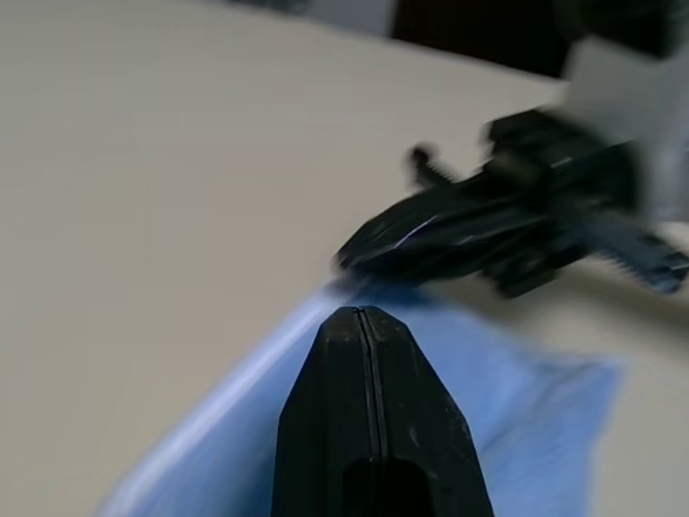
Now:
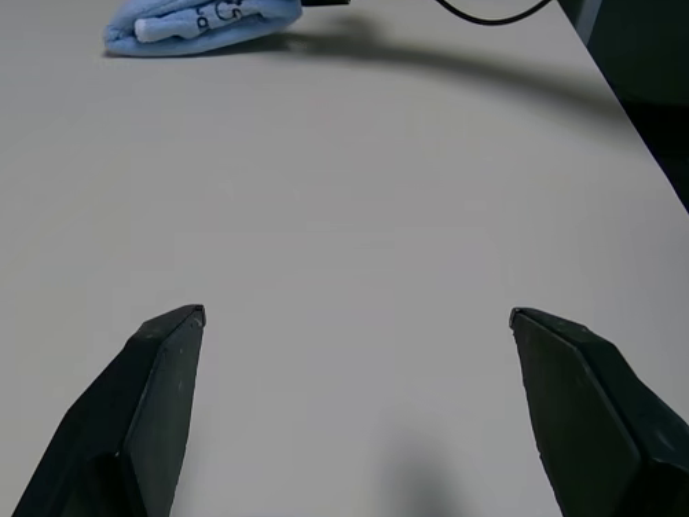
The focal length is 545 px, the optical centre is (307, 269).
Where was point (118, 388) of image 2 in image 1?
on the gripper
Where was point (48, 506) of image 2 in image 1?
on the gripper
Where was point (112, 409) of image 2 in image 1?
on the gripper
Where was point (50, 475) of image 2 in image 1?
on the gripper
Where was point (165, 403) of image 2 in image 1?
on the gripper
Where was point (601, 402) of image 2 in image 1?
on the gripper
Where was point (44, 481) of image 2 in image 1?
on the gripper
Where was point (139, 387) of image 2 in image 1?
on the gripper
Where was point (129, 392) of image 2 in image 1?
on the gripper
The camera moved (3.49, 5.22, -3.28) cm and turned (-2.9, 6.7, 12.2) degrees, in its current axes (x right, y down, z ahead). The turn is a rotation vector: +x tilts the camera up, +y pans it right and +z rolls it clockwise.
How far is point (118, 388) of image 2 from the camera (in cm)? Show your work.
Same point in image 1: it moves with the camera, so can't triangulate
Estimated depth: about 8.6 cm
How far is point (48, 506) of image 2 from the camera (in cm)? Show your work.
Same point in image 1: it moves with the camera, so can't triangulate
Estimated depth: about 6.7 cm
